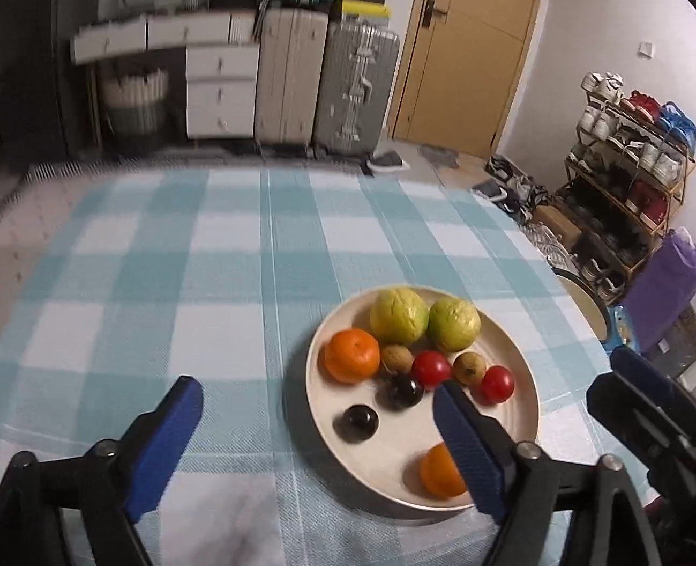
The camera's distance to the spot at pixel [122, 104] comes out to 45 inches.
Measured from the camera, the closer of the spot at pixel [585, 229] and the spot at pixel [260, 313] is the spot at pixel [260, 313].
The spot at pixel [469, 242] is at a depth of 17 inches.
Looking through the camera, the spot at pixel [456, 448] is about 4 inches away.
